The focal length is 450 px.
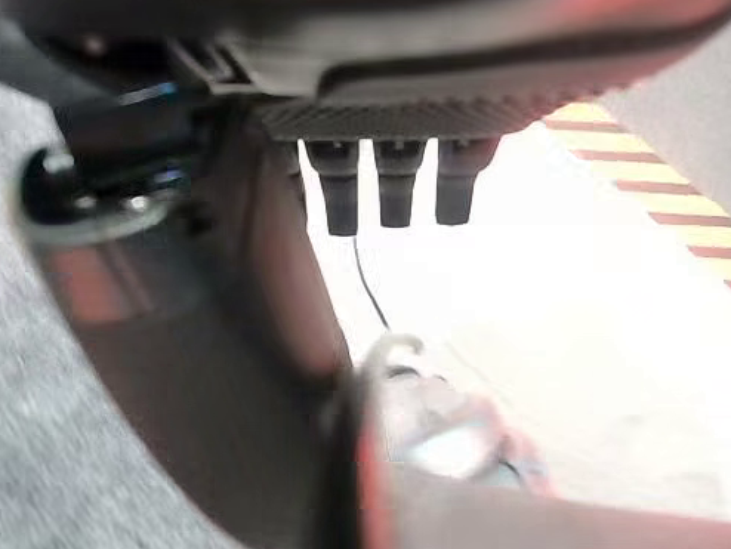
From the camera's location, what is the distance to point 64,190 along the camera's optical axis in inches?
2.29

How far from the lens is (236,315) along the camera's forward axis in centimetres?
6.8

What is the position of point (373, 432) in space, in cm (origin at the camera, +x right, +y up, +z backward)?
(0.1, -3.3, -9.3)

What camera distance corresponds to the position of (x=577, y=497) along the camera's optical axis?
17.22 inches

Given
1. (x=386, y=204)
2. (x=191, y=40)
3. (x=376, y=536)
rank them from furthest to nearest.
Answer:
(x=386, y=204), (x=376, y=536), (x=191, y=40)

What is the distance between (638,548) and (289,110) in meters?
0.09

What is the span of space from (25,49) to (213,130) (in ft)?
0.07

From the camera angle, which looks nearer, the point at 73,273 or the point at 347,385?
the point at 73,273

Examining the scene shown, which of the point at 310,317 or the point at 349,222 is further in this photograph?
the point at 349,222

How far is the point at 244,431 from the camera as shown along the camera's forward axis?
0.261ft

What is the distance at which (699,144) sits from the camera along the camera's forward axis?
0.54m

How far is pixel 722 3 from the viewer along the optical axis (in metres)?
0.05

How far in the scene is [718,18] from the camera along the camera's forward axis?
0.05 meters

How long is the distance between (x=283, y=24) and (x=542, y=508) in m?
0.09

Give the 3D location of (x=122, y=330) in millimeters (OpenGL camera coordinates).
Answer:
(-35, -8, -63)

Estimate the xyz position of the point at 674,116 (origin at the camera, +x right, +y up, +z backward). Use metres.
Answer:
(0.374, 0.193, -0.544)

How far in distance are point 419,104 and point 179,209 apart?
36 millimetres

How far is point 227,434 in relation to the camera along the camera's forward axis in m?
0.08

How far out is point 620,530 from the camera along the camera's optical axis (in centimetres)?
8.1

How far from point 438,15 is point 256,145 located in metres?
0.03

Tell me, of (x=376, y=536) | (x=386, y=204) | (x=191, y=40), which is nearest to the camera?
(x=191, y=40)

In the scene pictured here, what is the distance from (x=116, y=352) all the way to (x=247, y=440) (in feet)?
0.09

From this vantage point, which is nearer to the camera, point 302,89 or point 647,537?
point 302,89
